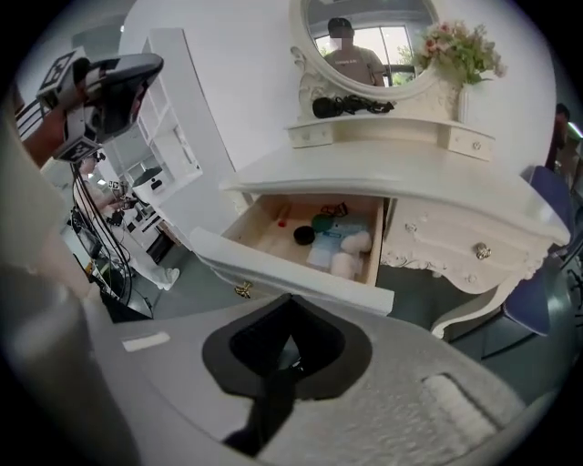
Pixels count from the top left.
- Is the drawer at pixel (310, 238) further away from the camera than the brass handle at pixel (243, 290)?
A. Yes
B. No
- A.
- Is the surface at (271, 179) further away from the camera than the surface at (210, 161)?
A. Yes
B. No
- B.
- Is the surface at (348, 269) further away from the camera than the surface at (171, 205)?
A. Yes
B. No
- B.
